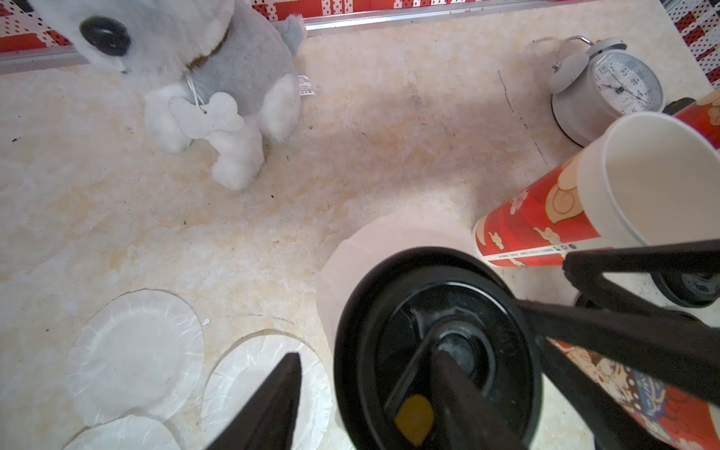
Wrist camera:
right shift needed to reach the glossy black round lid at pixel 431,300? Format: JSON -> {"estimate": true}
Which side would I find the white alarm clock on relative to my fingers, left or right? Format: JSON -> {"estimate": "right"}
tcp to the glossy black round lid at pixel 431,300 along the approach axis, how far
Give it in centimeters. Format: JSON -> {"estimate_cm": 1.1}
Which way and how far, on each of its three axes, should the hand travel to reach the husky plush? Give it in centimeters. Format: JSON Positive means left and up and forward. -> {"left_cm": 11.3, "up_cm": 10.7, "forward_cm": 13.3}
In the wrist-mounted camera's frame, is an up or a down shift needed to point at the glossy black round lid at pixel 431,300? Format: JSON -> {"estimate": "up"}
